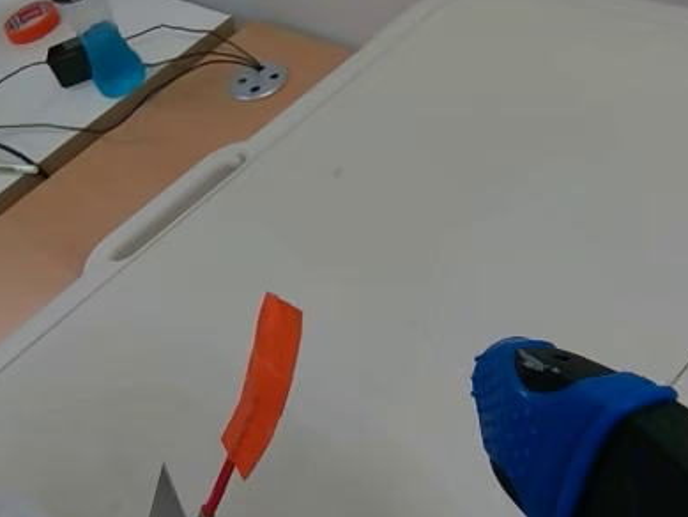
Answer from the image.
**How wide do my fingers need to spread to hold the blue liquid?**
5.9 cm.

